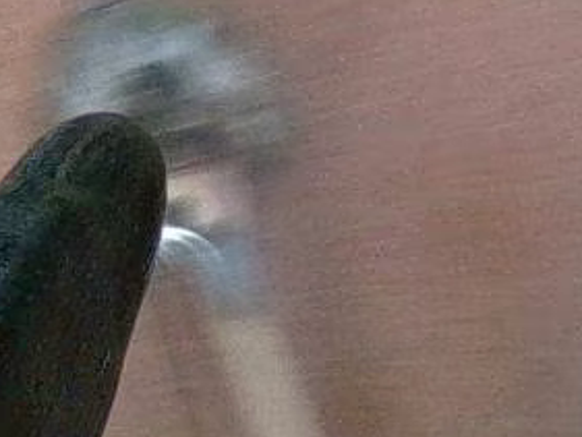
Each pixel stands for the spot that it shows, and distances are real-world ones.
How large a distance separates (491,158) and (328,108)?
0.032 meters

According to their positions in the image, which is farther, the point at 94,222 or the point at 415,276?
the point at 415,276

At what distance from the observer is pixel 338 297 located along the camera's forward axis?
0.467 ft

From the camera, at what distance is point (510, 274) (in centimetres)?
14.2

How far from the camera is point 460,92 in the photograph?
158mm

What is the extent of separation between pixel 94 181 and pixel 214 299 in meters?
0.059

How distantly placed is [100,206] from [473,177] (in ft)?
0.274

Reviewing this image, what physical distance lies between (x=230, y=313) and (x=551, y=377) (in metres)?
0.053

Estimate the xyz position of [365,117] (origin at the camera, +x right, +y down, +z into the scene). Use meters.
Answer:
(0.014, -0.019, 0.157)

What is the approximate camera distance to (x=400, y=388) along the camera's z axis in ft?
0.445

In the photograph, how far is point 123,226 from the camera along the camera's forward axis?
0.090m

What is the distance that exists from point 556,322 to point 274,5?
8.3cm

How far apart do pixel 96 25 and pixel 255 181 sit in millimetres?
49

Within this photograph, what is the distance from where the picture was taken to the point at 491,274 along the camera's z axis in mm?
142

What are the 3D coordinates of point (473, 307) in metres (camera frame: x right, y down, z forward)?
(0.030, 0.015, 0.140)

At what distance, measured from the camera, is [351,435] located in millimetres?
133

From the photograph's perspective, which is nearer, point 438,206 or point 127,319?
point 127,319

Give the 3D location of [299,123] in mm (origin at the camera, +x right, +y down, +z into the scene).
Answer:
(2, -18, 157)

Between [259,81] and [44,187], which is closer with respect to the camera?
[44,187]

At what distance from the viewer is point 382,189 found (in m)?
0.150

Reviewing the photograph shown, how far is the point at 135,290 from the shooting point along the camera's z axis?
0.312ft
